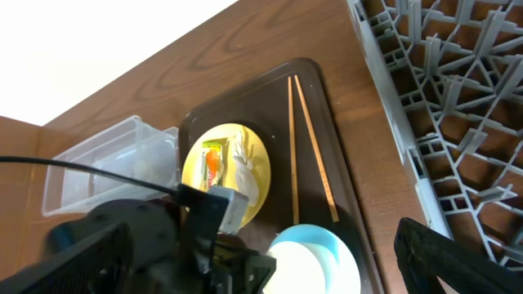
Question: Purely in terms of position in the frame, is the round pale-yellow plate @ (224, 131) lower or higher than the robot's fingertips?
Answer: Higher.

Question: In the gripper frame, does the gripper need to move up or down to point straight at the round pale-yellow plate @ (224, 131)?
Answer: Down.

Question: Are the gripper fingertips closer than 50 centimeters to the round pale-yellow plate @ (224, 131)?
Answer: Yes.

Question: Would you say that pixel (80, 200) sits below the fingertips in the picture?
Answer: No.

